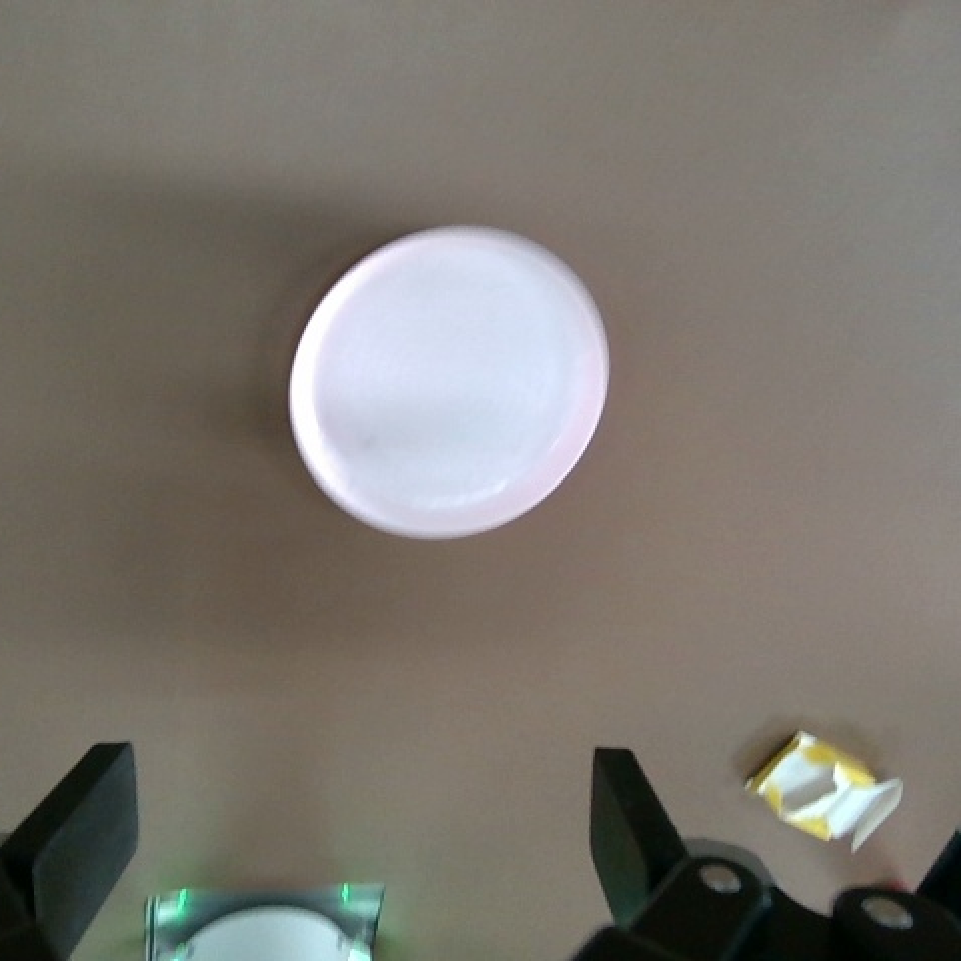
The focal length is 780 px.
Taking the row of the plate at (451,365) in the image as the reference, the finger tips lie below it.
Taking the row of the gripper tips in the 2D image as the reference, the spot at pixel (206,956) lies below it.
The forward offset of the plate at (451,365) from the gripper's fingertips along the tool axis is 31 cm.
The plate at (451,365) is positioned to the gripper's right.
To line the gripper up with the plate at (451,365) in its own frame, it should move 3 cm to the right and 9 cm up.
